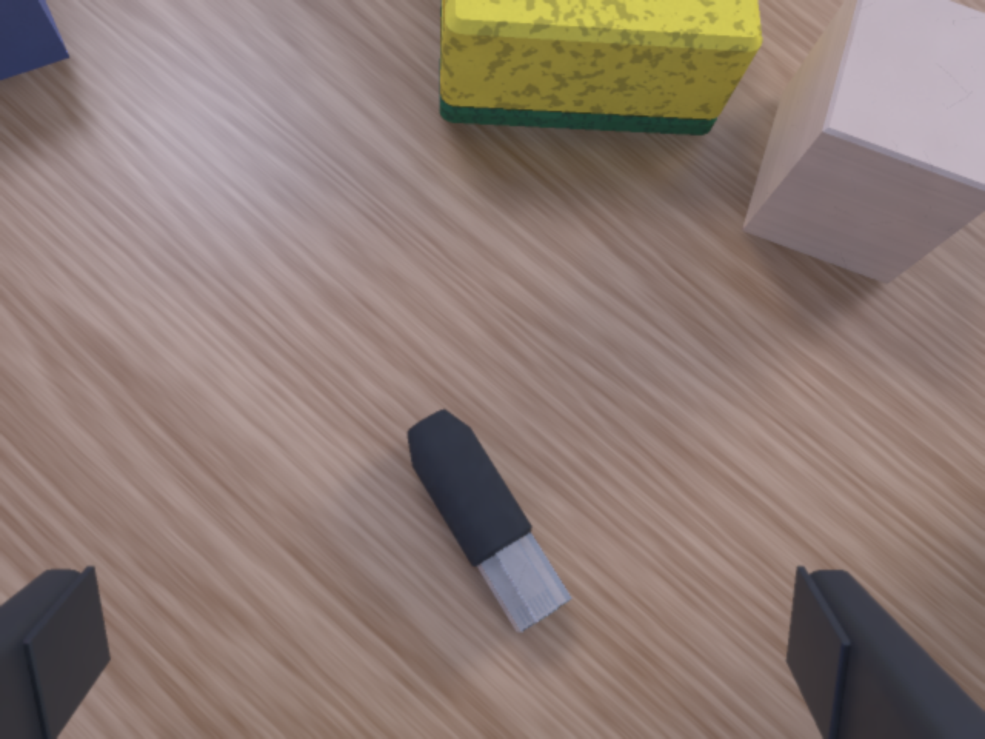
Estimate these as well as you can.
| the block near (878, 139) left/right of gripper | right |
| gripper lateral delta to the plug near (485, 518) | 5 mm to the right |
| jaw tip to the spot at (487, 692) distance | 46 mm |
